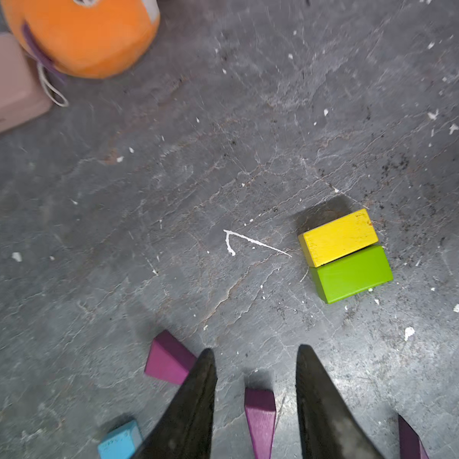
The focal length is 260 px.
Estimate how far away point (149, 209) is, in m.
0.250
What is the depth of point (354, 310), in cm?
23.9
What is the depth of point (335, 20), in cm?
27.6
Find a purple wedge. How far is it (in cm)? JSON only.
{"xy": [259, 417], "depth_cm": 20.0}
